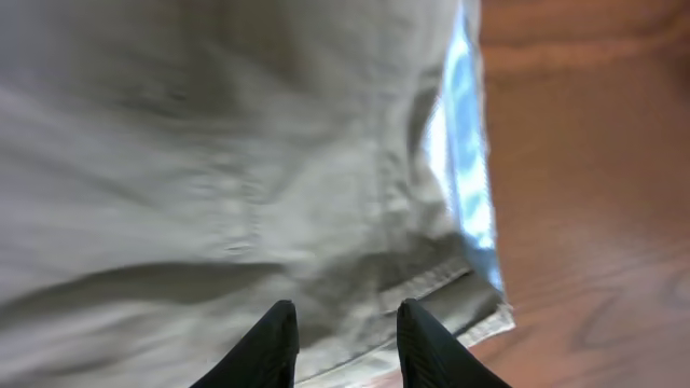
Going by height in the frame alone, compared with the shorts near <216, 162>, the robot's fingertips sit lower.
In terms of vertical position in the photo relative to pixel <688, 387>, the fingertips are further up.
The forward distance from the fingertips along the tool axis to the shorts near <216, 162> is 4 inches.
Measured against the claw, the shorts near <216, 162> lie left.
